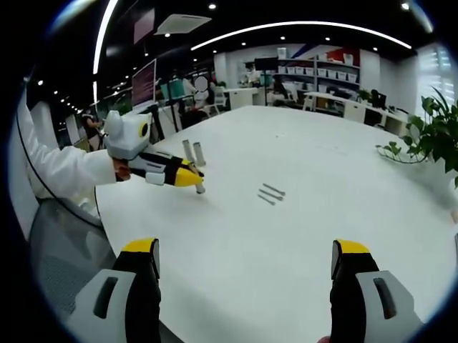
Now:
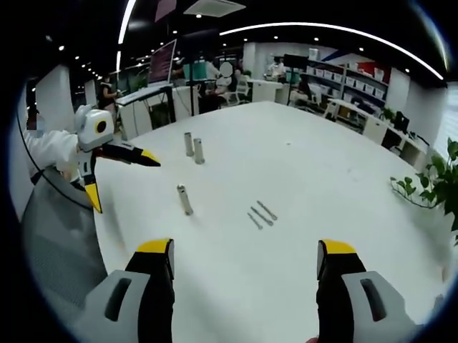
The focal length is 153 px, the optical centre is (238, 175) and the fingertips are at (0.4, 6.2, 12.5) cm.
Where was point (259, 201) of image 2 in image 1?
[265, 183]
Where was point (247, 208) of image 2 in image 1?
[256, 190]
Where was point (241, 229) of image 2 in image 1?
[255, 208]
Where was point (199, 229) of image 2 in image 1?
[216, 213]
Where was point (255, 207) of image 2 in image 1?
[263, 189]
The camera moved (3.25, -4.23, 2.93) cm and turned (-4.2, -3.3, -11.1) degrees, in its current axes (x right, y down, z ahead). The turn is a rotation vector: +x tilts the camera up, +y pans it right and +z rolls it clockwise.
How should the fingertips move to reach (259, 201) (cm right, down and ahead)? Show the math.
In image 1: (265, 183)
Lens distortion: small
Corrected for the turn = (265, 183) rotated by (4.2, 3.3, 11.1) degrees = (273, 178)
Shift in y = 178 − 201 = -23 px
Pixels from centre = 178 − 175 = 3 px
Depth = (focal length × move down − pixels from centre × move ahead) ÷ shift = (153 × (-4.23) − 3 × 2.93) ÷ (-23) = (-647.19 − 8.79) ÷ (-23) = -655.98 ÷ (-23) = 28.5 cm
Right of the camera = (x − centre x) × depth ÷ focal length = (259 − 238) × 28.5 ÷ 153 = 3.9 cm
Down from the camera = (y − centre y) × depth ÷ focal length = (201 − 175) × 28.5 ÷ 153 = 4.8 cm
Offset = (right, down, depth) − fingertips = (3.9, 4.8, 28.5) − (0.4, 6.2, 12.5) = (3.5, -1.4, 16.0) cm
Between the fingers? no
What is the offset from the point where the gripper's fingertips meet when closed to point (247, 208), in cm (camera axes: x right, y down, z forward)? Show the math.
In image 1: (256, 190)
Lens distortion: small
Corrected for the turn = (256, 190) rotated by (4.2, 3.3, 11.1) degrees = (263, 183)
Shift in y = 183 − 208 = -25 px
Pixels from centre = 183 − 175 = 8 px
Depth = (focal length × move down − pixels from centre × move ahead) ÷ shift = (153 × (-4.23) − 8 × 2.93) ÷ (-25) = (-647.19 − 23.44) ÷ (-25) = -670.63 ÷ (-25) = 26.8 cm
Right of the camera ≈ 1.7 cm
Down from the camera ≈ 5.9 cm
Offset = (right, down, depth) − fingertips = (1.7, 5.9, 26.8) − (0.4, 6.2, 12.5) = (1.3, -0.3, 14.3) cm
Between the fingers? no
